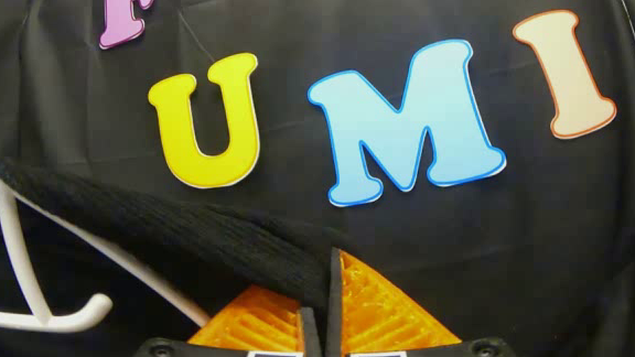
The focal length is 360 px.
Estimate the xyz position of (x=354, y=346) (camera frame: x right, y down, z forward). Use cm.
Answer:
(0.9, 5.3, 8.6)

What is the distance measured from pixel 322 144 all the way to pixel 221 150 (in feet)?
0.73

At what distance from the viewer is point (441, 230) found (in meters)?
0.64

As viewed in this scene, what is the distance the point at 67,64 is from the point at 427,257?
3.608ft

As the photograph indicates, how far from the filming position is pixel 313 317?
10.4 cm

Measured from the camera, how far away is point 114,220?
124 millimetres

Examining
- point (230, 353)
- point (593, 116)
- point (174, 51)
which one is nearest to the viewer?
point (230, 353)

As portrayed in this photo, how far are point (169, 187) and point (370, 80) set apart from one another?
519 millimetres

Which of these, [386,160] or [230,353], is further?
[386,160]

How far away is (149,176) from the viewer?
0.77 meters

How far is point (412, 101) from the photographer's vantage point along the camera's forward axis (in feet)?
2.09

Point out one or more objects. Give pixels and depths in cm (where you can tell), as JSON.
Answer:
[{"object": "white hanger", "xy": [8, 216]}, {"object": "black knit garment", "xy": [168, 222], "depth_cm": 12.7}]

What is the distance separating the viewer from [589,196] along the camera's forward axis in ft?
1.88

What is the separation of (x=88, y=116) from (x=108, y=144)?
4.86 inches

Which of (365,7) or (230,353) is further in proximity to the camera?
(365,7)

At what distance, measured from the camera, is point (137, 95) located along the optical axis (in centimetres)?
77.2

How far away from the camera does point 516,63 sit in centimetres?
58.9

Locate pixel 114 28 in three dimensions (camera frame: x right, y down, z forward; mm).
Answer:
(-579, -439, 778)
